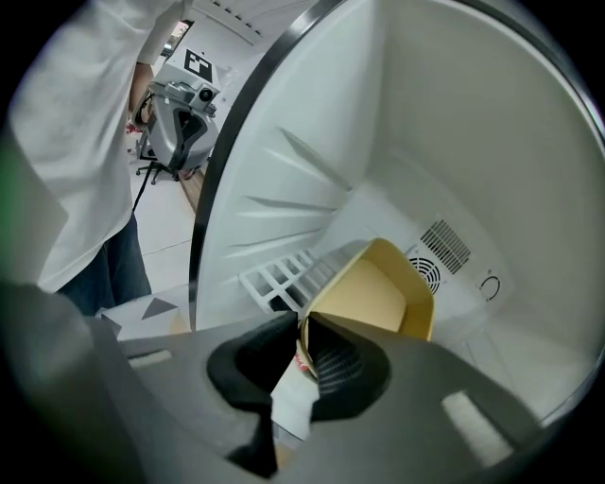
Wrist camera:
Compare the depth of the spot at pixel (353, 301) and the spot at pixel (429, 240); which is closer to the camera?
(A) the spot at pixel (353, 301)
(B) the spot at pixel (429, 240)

(A) the spot at pixel (353, 301)

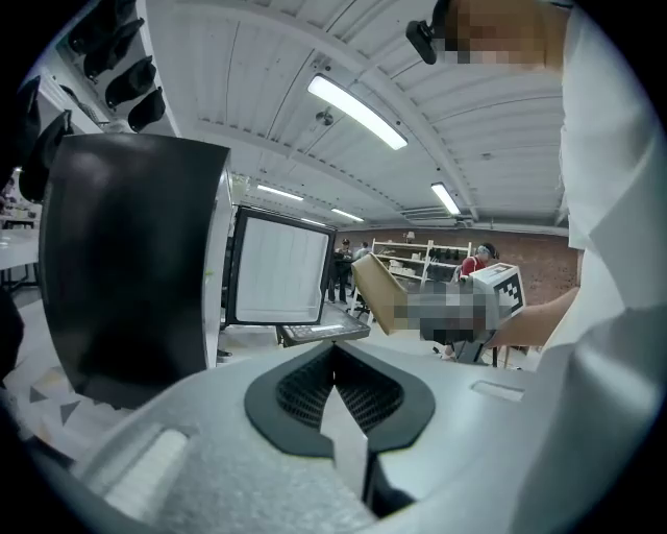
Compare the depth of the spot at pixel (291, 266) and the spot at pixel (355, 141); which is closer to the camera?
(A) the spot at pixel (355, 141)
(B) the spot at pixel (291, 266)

(B) the spot at pixel (291, 266)

